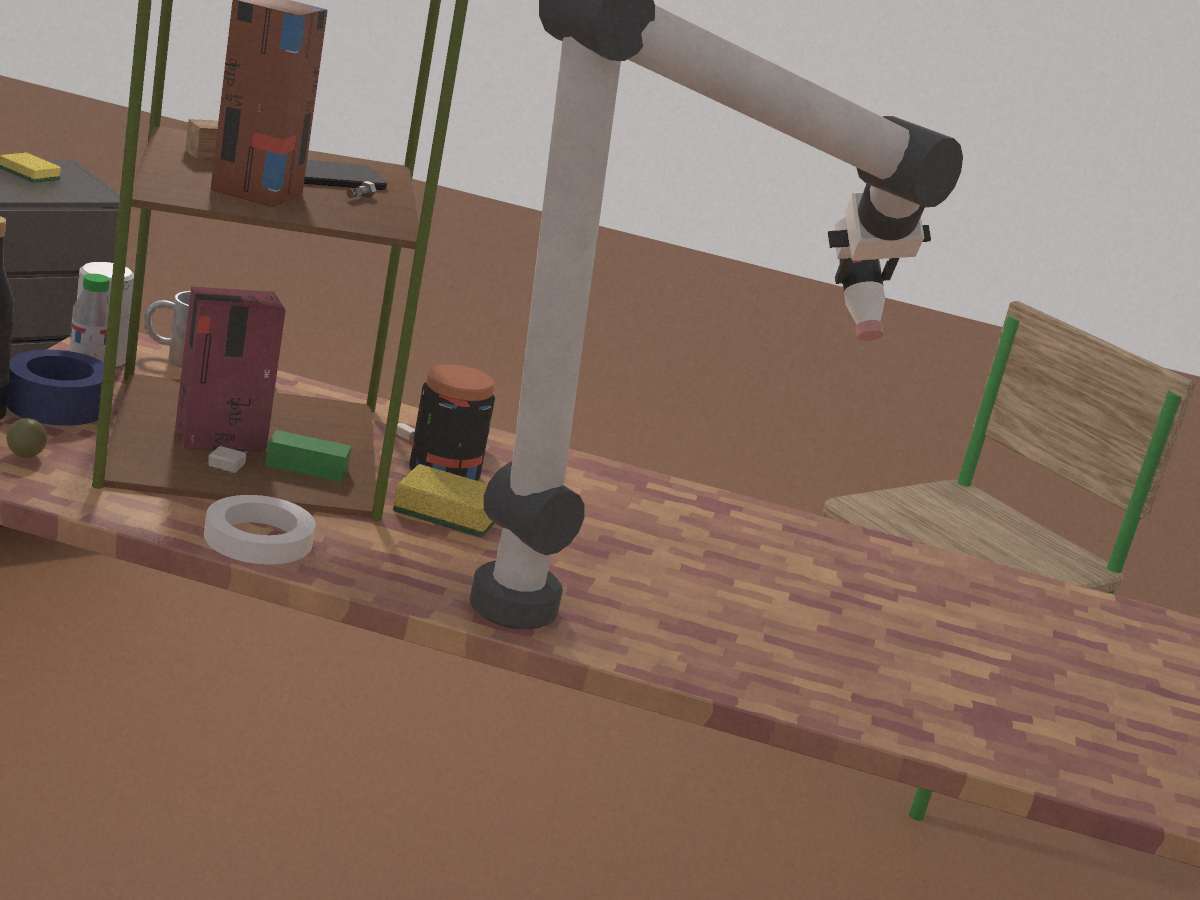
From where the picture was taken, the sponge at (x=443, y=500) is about 193 cm away.
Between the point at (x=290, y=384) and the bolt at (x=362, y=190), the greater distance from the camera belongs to the point at (x=290, y=384).
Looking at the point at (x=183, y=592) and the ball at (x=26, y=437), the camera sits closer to the ball at (x=26, y=437).
